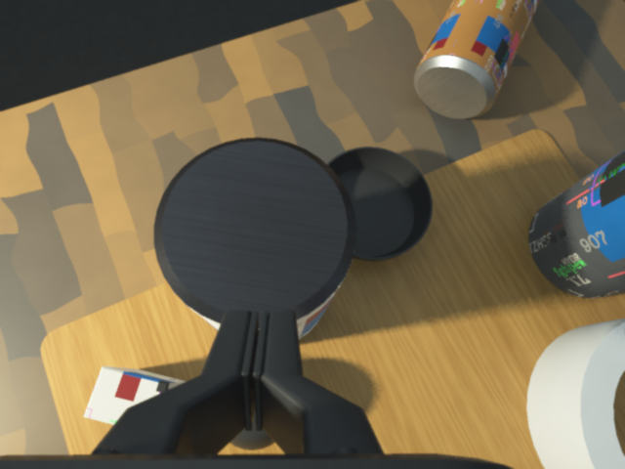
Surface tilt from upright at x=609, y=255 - 0°
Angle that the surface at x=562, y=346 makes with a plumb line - 0°
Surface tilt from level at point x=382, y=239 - 0°
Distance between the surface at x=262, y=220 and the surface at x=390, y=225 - 0.13 m
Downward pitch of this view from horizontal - 72°
